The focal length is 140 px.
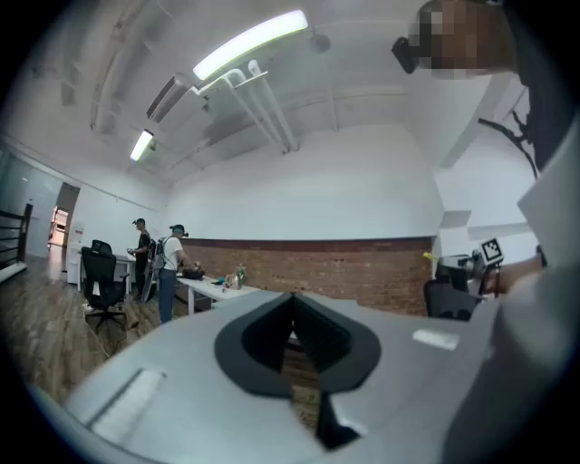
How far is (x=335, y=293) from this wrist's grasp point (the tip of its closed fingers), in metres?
1.568

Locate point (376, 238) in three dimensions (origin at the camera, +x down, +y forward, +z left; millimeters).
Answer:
(122, 1395, -976)

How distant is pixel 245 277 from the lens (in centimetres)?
181.0

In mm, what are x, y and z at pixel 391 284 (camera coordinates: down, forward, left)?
(611, 1231, -1110)

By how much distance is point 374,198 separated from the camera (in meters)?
1.363

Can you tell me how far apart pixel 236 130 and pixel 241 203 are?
1.216 meters

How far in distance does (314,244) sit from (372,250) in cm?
67.2

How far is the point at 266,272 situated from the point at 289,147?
184.0cm

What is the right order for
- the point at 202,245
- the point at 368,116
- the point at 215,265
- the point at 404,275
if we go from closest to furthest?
the point at 404,275 → the point at 368,116 → the point at 215,265 → the point at 202,245

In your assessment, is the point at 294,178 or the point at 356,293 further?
the point at 294,178

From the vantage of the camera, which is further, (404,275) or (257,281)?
(257,281)

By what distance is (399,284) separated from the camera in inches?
47.28

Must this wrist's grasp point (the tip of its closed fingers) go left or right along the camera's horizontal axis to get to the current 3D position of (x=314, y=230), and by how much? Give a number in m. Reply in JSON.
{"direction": "right", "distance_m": 0.267}

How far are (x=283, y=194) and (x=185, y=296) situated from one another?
10.448 ft

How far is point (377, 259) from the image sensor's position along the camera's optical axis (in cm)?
134.7

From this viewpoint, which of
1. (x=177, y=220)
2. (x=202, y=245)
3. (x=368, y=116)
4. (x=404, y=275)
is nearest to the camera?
(x=404, y=275)

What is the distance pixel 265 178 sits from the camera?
1966 millimetres

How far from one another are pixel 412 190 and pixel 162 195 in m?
5.269

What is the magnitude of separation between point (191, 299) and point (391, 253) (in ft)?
9.449

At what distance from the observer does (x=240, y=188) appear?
2104 mm

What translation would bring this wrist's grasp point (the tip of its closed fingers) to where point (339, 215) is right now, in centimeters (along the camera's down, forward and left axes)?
(-19.5, 136.3, -54.3)

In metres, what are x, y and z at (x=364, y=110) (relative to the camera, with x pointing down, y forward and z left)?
(-1.575, 1.357, -1.001)

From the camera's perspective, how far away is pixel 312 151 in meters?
1.780

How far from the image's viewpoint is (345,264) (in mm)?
1461

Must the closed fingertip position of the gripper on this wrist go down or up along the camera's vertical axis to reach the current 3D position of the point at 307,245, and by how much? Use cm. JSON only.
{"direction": "down", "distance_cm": 15.7}

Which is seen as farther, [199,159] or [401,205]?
[199,159]

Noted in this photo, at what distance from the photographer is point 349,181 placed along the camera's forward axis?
150.7 centimetres
